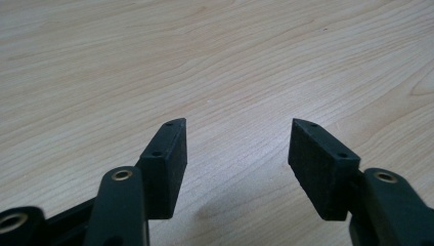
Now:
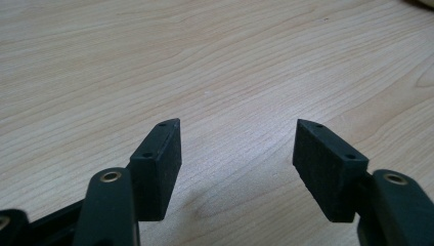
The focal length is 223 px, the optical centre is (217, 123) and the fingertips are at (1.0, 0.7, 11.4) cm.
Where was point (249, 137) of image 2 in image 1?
[248, 144]
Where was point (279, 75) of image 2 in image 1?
[279, 84]
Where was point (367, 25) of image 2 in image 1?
[365, 35]
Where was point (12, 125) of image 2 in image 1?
[32, 132]
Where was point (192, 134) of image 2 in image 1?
[195, 141]
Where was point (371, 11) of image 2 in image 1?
[369, 21]
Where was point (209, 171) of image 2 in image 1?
[210, 175]
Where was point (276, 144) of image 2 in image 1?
[273, 150]
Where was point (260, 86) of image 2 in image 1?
[260, 95]
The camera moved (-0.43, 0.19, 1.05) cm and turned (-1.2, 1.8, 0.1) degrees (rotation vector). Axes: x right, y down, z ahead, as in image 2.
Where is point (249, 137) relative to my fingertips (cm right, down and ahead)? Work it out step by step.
In image 1: (248, 144)
Lens distortion: small
Corrected for the turn = (248, 144) rotated by (1.2, -1.8, -0.1) degrees = (241, 139)
Parallax in x = 241 - 249 = -8 px, too small to triangulate
Depth ≈ 14.3 cm
Right of the camera = (x - centre x) * depth / focal length = (249 - 217) * 14.3 / 223 = 2.1 cm
Down from the camera = (y - centre y) * depth / focal length = (137 - 123) * 14.3 / 223 = 0.9 cm
Offset = (right, down, depth) - fingertips = (2.1, 0.9, 14.3) - (1.0, 0.7, 11.4) = (1.1, 0.2, 2.9) cm
Between the fingers? no
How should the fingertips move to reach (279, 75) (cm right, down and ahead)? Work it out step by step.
In image 1: (279, 84)
Lens distortion: small
Corrected for the turn = (279, 84) rotated by (1.2, -1.8, -0.1) degrees = (272, 79)
Parallax in x = 272 - 279 = -7 px, too small to triangulate
Depth ≈ 17.9 cm
Right of the camera = (x - centre x) * depth / focal length = (279 - 217) * 17.9 / 223 = 5.0 cm
Down from the camera = (y - centre y) * depth / focal length = (75 - 123) * 17.9 / 223 = -3.9 cm
Offset = (right, down, depth) - fingertips = (5.0, -3.9, 17.9) - (1.0, 0.7, 11.4) = (4.0, -4.6, 6.5) cm
Between the fingers? no
